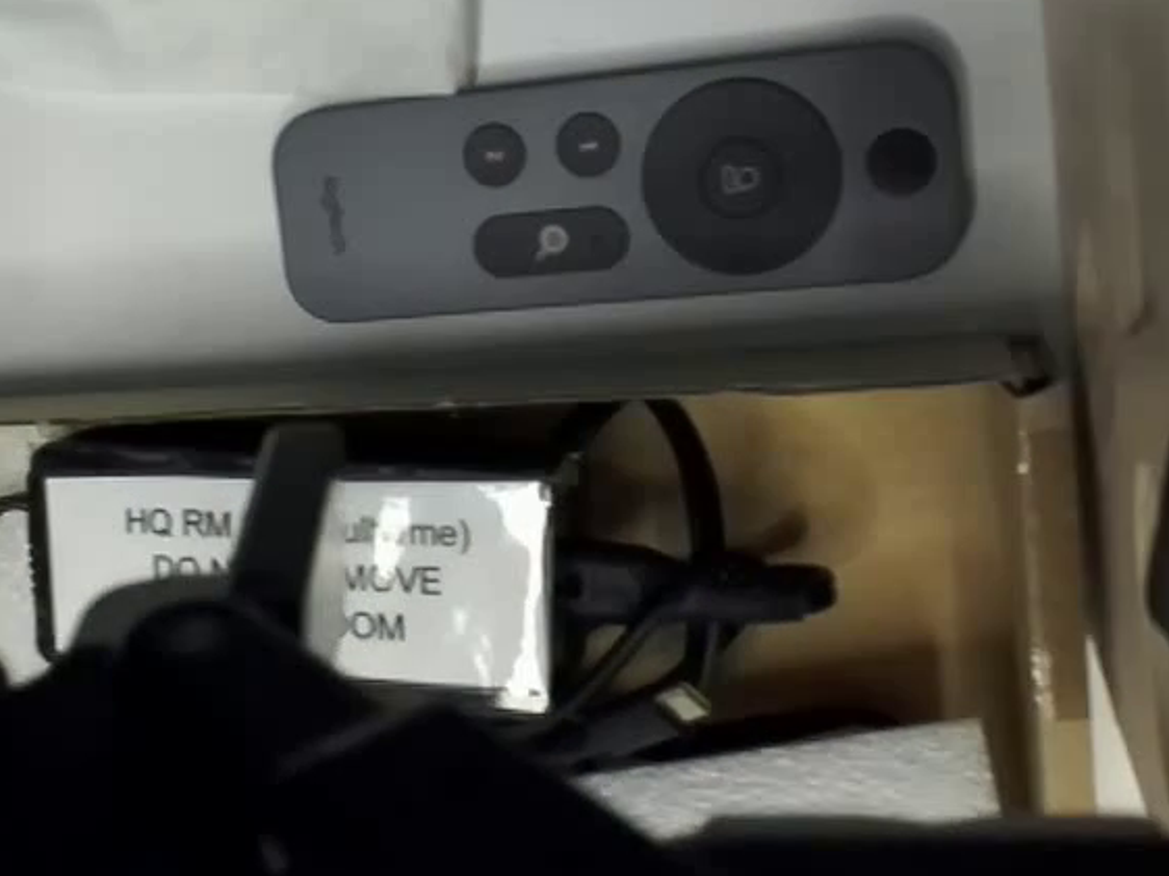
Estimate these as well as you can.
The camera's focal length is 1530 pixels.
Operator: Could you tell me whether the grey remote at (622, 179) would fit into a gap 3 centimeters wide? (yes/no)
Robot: no
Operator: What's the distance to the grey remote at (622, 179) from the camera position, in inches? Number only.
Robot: 12.2
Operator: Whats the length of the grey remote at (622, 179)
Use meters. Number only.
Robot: 0.141
